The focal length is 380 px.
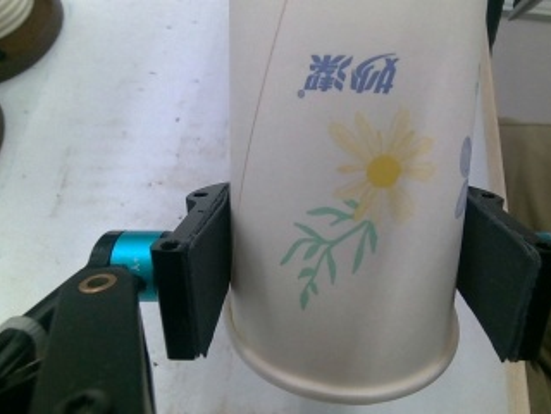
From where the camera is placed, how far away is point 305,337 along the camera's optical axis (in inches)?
3.33

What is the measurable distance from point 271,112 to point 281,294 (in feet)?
0.13

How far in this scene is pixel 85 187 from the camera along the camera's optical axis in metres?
0.24

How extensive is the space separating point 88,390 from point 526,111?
1.04m

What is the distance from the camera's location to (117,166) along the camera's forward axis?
24.4 centimetres

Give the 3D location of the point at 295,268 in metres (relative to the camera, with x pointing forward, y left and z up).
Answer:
(0.082, -0.005, -0.013)

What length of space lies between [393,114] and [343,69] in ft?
0.04

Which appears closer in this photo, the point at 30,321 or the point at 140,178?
the point at 30,321

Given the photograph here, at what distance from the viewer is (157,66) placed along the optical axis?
271mm

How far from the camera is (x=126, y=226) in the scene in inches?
8.99

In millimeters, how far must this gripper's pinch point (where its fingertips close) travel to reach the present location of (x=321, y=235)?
35

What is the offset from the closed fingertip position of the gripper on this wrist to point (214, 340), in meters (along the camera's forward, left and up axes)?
(0.086, 0.051, -0.062)

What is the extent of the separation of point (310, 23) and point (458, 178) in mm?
45

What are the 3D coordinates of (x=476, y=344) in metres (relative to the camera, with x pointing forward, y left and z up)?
(0.182, -0.102, -0.070)

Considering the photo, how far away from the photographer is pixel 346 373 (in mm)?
83

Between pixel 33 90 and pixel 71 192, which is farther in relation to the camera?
pixel 33 90

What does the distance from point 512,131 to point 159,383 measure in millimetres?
332

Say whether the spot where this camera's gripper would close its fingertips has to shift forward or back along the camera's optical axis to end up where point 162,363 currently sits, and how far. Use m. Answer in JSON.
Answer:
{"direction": "forward", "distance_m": 0.085}

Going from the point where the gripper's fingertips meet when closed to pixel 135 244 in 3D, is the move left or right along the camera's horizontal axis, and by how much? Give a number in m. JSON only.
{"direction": "left", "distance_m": 0.051}

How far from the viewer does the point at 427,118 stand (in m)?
0.07

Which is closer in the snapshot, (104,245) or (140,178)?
(104,245)

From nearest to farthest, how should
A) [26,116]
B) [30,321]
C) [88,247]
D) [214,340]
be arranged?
1. [30,321]
2. [214,340]
3. [88,247]
4. [26,116]

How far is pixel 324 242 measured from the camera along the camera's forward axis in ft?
0.26

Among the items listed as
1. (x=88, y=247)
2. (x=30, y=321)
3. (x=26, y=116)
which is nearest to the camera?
(x=30, y=321)

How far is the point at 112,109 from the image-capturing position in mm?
261

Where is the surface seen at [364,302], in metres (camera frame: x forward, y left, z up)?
(0.080, -0.019, -0.021)
